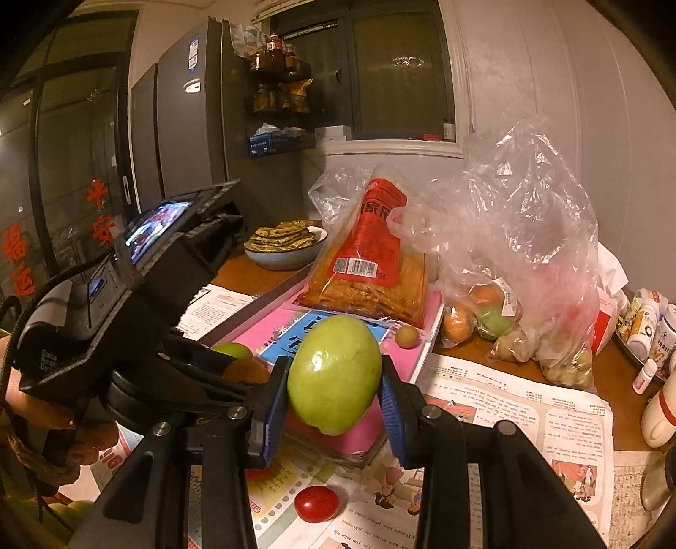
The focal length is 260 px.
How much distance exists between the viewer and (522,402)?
0.20m

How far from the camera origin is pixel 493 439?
61 millimetres

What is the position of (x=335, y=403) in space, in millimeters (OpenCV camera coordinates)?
(0, 40, 90)

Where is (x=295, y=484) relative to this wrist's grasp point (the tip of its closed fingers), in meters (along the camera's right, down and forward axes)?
(-0.032, 0.113, 0.034)

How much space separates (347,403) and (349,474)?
129mm

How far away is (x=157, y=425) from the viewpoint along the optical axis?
62 millimetres

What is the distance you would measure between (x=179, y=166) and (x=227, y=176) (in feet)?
0.90

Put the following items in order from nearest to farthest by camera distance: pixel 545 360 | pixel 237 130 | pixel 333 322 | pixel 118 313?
pixel 118 313, pixel 333 322, pixel 545 360, pixel 237 130

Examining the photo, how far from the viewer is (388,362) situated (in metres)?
0.11

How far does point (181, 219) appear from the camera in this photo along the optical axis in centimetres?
8.5

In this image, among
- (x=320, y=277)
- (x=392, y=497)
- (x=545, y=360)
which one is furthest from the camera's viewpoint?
(x=320, y=277)

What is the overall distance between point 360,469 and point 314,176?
4.835 ft

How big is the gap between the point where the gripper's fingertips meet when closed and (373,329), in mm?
199

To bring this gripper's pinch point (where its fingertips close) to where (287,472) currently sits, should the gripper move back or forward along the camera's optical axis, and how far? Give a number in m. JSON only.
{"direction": "forward", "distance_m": 0.044}

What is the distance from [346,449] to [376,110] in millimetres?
1478

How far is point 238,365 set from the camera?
0.19m

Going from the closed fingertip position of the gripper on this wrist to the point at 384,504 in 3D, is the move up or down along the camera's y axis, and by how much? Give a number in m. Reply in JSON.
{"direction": "down", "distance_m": 0.120}

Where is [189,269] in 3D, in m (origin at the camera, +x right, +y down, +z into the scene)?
(-0.054, -0.010, 0.084)

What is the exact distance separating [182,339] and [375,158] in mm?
1319

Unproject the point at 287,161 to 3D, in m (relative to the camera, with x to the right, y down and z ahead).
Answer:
(-0.258, -0.708, 1.233)

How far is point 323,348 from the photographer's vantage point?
0.323ft

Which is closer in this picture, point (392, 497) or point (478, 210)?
point (392, 497)

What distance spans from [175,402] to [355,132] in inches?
59.19

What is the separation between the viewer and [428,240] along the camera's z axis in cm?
29.3

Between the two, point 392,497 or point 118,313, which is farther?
point 392,497

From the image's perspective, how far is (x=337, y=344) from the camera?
0.325ft

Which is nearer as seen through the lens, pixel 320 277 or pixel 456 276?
pixel 456 276
